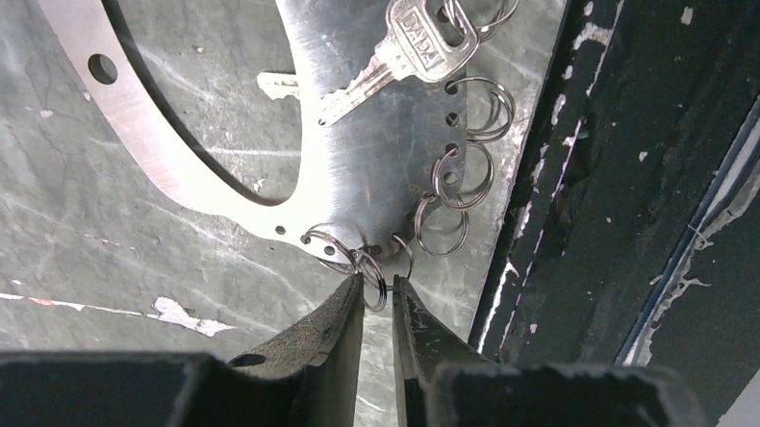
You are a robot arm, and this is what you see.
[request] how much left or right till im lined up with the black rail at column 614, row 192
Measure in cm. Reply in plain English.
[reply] Measured left/right from the fingertips, the black rail at column 614, row 192 sits 8.2cm right.
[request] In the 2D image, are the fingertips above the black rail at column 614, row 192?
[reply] No.
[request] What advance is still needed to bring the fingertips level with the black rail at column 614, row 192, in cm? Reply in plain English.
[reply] To be level with the black rail at column 614, row 192, the gripper must still advance 2.1cm.
